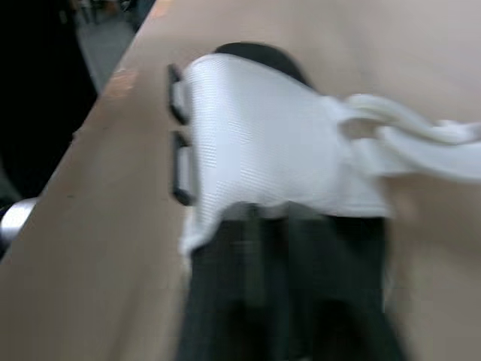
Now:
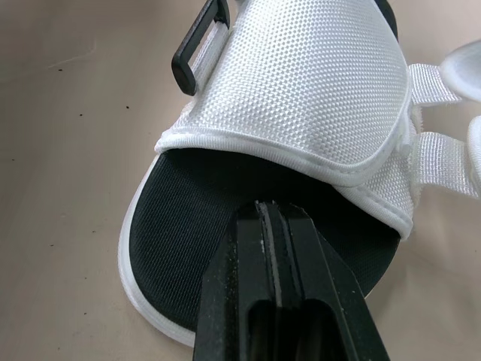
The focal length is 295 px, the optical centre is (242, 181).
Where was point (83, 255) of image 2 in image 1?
[150, 325]
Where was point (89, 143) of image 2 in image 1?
[138, 237]
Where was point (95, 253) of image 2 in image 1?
[158, 322]
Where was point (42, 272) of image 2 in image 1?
[122, 346]
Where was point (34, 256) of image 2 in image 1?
[114, 334]
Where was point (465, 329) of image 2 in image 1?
out of view
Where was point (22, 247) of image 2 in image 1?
[105, 328]
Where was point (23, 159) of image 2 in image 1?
[94, 261]
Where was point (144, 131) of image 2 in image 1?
[177, 217]
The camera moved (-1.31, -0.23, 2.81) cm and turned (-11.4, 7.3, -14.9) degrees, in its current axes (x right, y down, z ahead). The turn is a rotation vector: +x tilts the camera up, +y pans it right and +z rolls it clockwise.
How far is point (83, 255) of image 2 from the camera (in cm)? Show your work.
In image 1: (150, 325)
Lens distortion: small
Without the rotation = (150, 325) rotated by (11.4, -7.3, 14.9) degrees = (88, 232)
Parallax in y = 232 - 255 = -23 px
Pixels from centre = 232 - 181 = 51 px
Depth = (focal length × move down - pixels from centre × move ahead) / parallax = (295 × (-0.23) - 51 × 2.81) / (-23) = (-67.85 - 143.31) / (-23) = -211.16 / (-23) = 9.2 cm
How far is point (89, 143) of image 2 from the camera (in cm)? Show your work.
In image 1: (138, 237)
Lens distortion: small
Without the rotation = (138, 237) rotated by (11.4, -7.3, 14.9) degrees = (91, 145)
Parallax in x = 91 - 89 = 2 px, too small to triangulate
Estimated depth ≈ 12.2 cm
